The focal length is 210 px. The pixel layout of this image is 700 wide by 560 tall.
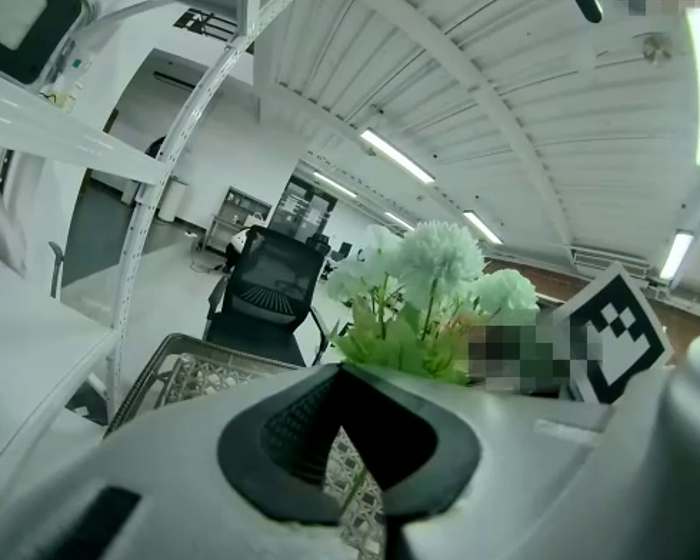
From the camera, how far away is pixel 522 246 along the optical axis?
13.353 feet

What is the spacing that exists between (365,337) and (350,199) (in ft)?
15.409

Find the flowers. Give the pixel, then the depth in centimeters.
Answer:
(435,299), 15.5 centimeters

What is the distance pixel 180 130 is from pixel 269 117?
4.053 meters

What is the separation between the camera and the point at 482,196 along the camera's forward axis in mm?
3162

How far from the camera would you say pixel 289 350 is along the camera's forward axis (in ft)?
3.544

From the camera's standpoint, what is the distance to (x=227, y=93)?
8.789 ft

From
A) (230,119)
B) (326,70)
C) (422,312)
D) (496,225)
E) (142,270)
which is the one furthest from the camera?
(496,225)

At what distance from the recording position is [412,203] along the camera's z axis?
4.603 meters

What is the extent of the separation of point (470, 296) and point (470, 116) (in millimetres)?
2631

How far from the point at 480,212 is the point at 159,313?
4930 mm

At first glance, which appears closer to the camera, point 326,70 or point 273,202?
point 326,70

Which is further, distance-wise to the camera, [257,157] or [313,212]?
[313,212]

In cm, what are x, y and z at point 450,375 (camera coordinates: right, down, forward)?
(7.3, 6.9, 14.5)

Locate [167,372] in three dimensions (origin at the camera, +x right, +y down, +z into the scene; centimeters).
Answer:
(-36.8, 20.0, 34.4)

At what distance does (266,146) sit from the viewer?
3.421 meters

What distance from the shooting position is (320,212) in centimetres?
434.6

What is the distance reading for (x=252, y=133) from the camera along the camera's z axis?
10.598 ft
